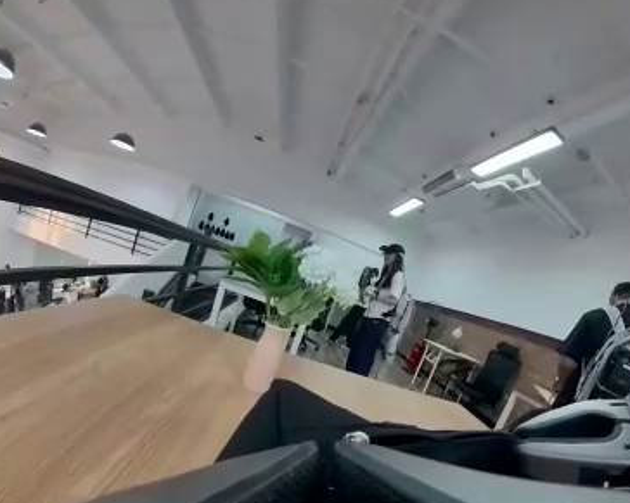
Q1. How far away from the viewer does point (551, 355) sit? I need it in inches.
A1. About 90.0 inches

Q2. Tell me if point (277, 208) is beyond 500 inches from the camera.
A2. No

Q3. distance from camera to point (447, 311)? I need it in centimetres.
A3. About 430.9 centimetres

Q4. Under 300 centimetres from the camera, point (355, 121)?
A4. No

